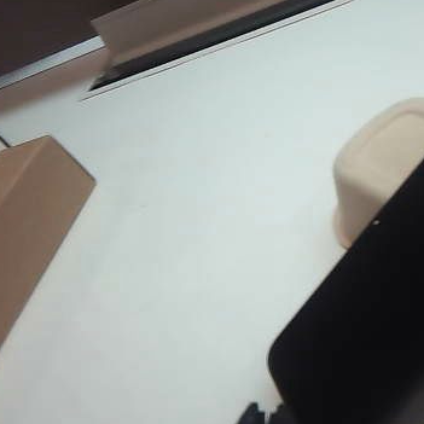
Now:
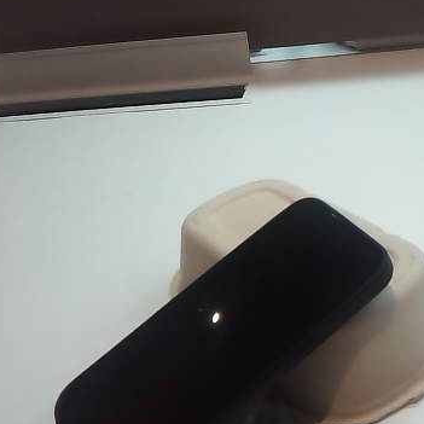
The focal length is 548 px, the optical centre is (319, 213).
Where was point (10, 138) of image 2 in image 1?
[145, 96]
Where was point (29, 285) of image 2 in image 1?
[210, 243]
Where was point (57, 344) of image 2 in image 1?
[251, 297]
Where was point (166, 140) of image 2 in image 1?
[286, 65]
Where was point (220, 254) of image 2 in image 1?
[383, 197]
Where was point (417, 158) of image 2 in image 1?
out of view
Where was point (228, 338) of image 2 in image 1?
[415, 289]
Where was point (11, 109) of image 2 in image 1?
[136, 64]
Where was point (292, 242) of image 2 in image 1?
out of view
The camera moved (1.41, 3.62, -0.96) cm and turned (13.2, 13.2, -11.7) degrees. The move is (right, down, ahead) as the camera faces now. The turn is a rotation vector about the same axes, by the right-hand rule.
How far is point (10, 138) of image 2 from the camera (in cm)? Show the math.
Match in image 1: (145, 96)
Lens distortion: small
With the camera's turn undone = (145, 96) rotated by (-13.2, -13.2, 11.7) degrees = (18, 170)
Parallax in y = 170 - 138 = 32 px
Pixels from centre = 170 - 213 = -43 px
Depth = (focal length * move down - pixels from centre * move ahead) / parallax = (548 * 3.62 - (-43) * (-0.96)) / 32 = (1983.76 - 41.28) / 32 = 1942.48 / 32 = 60.7 cm
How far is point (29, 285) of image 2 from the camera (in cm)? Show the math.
Match in image 1: (210, 243)
Lens distortion: small
With the camera's turn undone = (210, 243) rotated by (-13.2, -13.2, 11.7) degrees = (45, 341)
Parallax in y = 341 - 285 = 56 px
Pixels from centre = 341 - 213 = 128 px
Depth = (focal length * move down - pixels from centre * move ahead) / parallax = (548 * 3.62 - 128 * (-0.96)) / 56 = (1983.76 - (-122.88)) / 56 = 2106.64 / 56 = 37.6 cm
